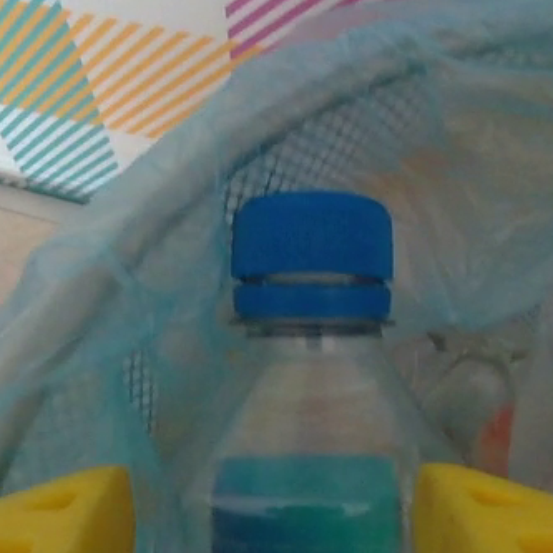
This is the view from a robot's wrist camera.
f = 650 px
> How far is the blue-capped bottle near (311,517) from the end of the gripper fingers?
0.010 metres.
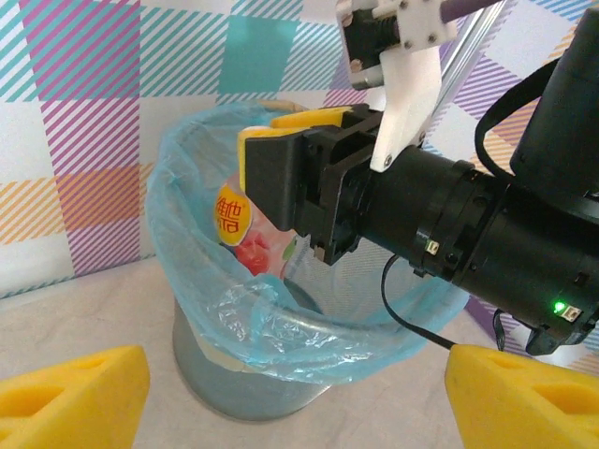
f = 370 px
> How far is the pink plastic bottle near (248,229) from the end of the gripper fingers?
0.174 metres.
